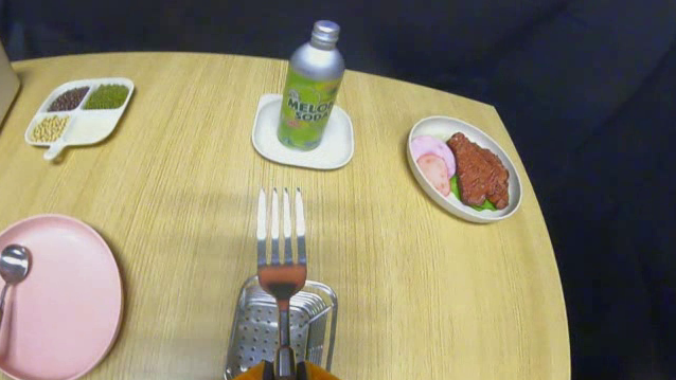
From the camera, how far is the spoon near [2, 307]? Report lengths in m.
0.206 m
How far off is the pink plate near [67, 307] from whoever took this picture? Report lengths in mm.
250 mm
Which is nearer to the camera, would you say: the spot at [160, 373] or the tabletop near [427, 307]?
The spot at [160, 373]
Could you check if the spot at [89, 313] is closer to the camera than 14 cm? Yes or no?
No
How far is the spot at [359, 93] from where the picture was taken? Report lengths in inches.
22.0 in
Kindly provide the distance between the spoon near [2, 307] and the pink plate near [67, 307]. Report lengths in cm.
8.1 cm
